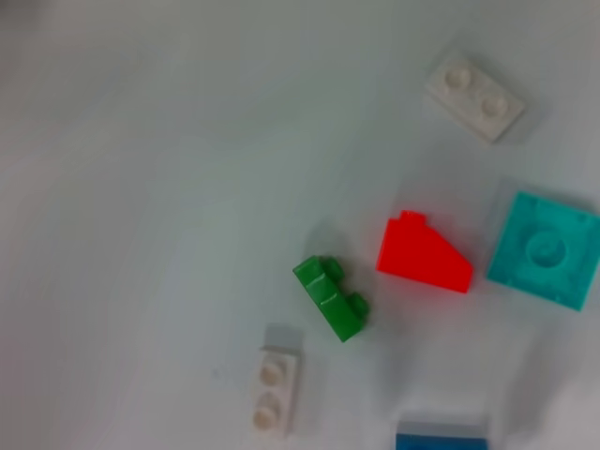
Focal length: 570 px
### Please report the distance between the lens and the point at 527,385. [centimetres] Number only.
20.2

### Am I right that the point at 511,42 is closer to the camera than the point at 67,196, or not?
yes

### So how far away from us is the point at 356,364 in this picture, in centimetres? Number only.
21.5

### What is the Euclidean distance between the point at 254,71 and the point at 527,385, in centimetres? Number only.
15.5

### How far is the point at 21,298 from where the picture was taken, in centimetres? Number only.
24.3

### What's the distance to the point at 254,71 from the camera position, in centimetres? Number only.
22.6

